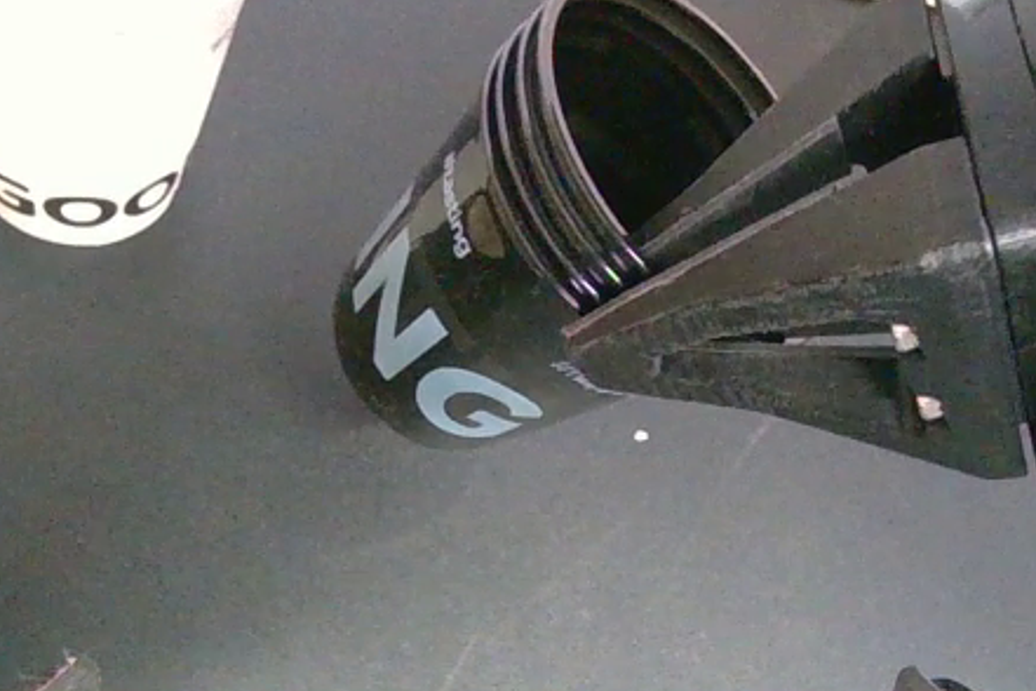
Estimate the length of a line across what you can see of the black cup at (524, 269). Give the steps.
Real span ≈ 12.3 cm
Edge pixels: (409, 435), (701, 17)
Apparent span = √((701 − 409)² + (435 − 17)²) = 510 px
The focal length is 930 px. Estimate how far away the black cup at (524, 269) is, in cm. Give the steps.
Depth = focal length × real span / apparent span = 930 × 12.3 / 510 = 22.4 cm
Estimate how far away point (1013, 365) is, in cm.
13.0
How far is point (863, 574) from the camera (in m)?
0.350
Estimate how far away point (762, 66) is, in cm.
44.3
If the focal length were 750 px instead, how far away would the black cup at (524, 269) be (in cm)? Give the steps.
Depth = focal length × real span / apparent span = 750 × 12.3 / 510 = 18.1 cm
